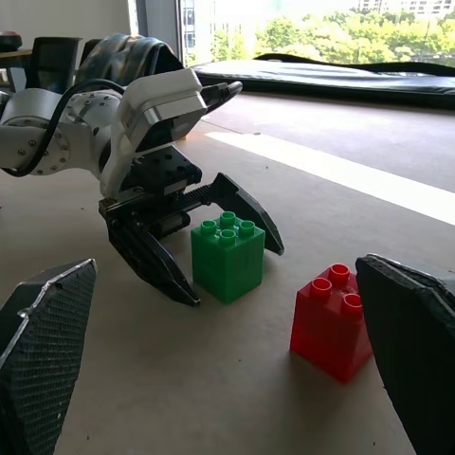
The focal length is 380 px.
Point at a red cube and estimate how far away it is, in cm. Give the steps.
Position in the image: (334, 322)
Endpoints: (316, 278), (337, 379)
Size in the image = √((337 - 316)² + (379 - 278)²) = 103 px
Actual size ≈ 4.7 cm
Distance = focal length × actual size / size in the image = 380 × 4.7 / 103 = 17.3 cm
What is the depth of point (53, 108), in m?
0.28
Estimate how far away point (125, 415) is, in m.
0.16
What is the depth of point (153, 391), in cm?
16.7
